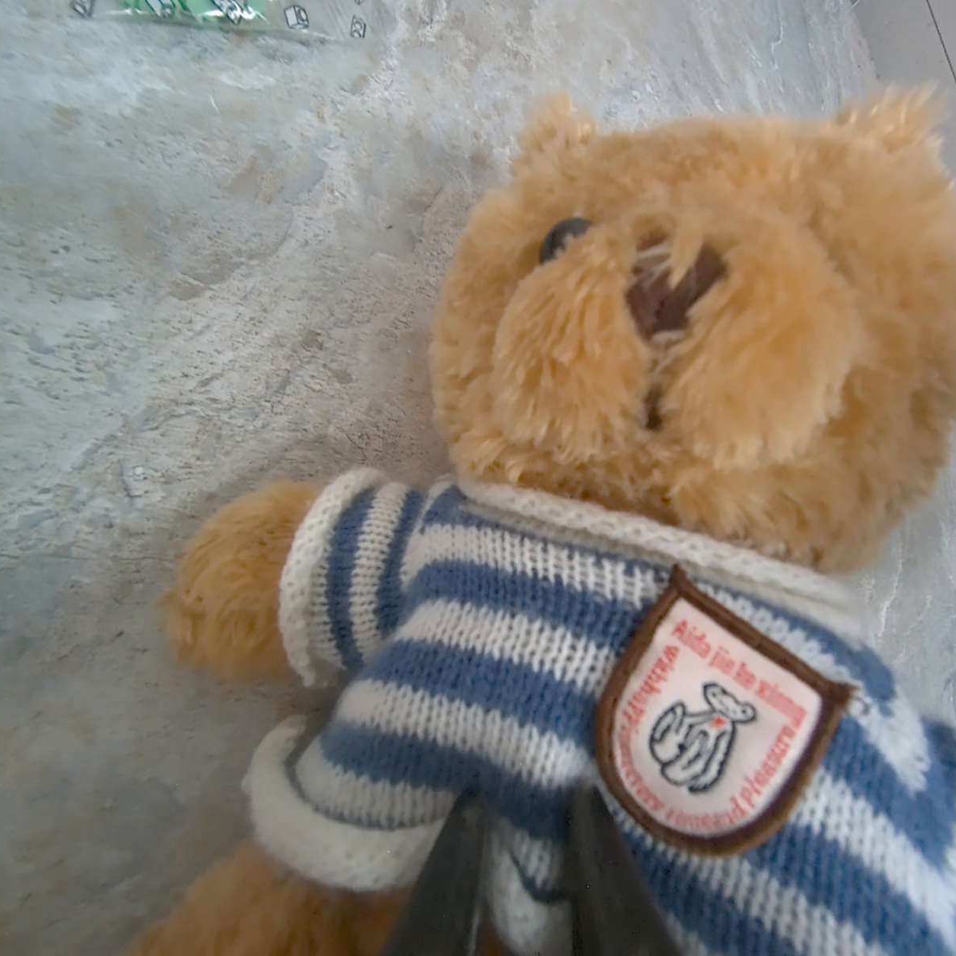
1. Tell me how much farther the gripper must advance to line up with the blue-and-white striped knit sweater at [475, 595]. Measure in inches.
It's 0.7in.
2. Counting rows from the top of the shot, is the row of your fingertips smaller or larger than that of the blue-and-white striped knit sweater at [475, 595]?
The row number is larger for the fingertips.
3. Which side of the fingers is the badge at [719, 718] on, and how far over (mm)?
It comes to 31mm to the right.
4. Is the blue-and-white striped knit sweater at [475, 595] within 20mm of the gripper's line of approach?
no
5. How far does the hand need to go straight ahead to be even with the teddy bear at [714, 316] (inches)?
1.1in.
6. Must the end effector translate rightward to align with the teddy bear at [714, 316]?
yes
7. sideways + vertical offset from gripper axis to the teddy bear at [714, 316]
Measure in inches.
It's 1.2in to the right and 3.0in up.
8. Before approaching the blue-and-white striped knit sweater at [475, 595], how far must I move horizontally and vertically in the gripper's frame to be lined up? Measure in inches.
Shift 0.3in to the left and 1.3in up.
